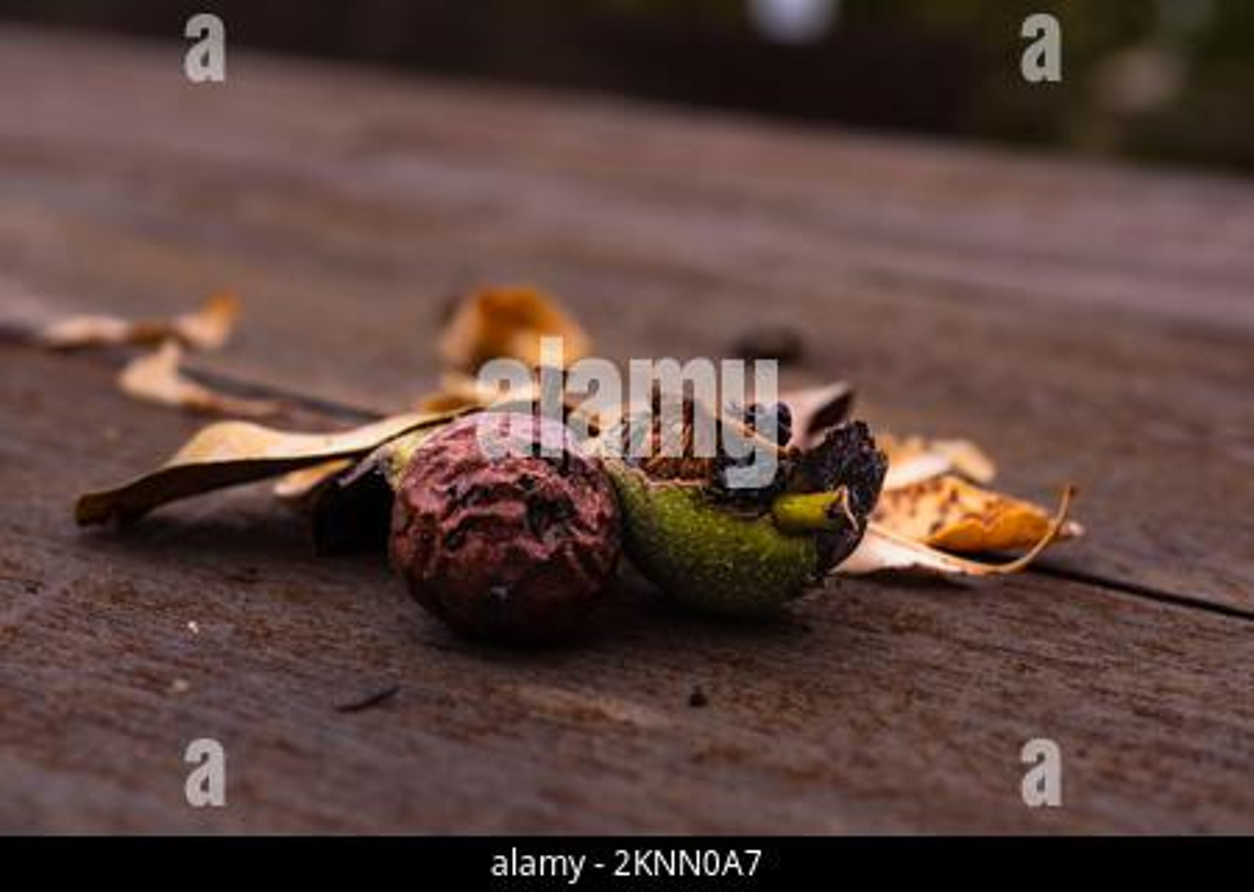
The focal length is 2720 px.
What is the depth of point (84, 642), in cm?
45.1
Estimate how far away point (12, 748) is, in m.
0.411
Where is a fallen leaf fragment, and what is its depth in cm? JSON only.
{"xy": [238, 461], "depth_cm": 49.5}
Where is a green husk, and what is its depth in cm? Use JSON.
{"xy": [711, 547], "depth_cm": 45.4}
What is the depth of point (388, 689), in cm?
43.6
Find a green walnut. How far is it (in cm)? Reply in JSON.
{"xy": [751, 522], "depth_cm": 45.3}
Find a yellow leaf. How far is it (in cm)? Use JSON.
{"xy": [937, 561], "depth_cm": 49.5}
